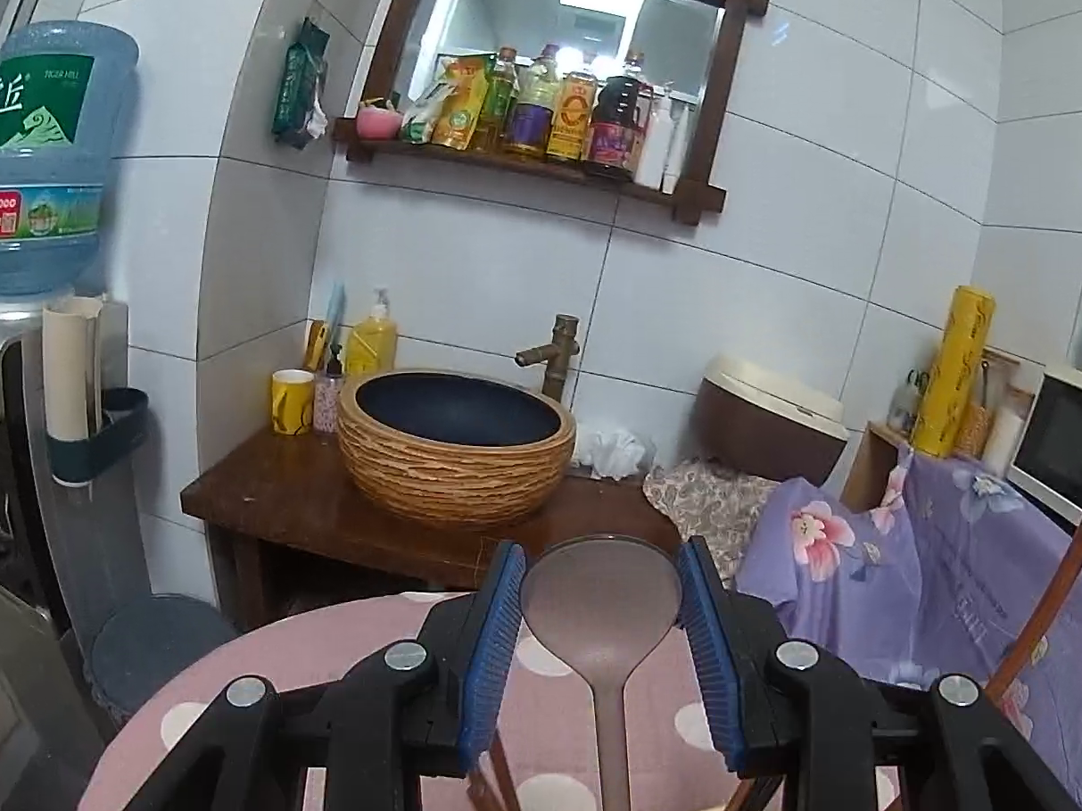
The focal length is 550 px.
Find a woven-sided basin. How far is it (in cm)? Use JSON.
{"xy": [457, 449], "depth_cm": 67.9}
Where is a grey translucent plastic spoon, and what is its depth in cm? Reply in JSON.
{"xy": [607, 618], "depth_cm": 10.6}
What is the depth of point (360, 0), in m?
0.750
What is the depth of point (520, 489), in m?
0.745
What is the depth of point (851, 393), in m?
1.164
